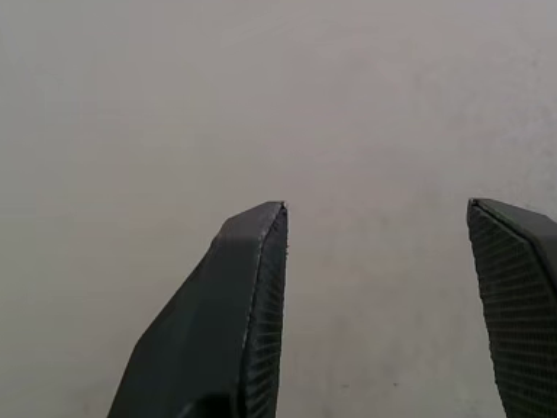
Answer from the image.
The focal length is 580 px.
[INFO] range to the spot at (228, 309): 70 mm
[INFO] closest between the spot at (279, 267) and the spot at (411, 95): the spot at (279, 267)
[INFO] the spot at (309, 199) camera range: 205 mm
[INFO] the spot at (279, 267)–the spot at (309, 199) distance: 112 mm
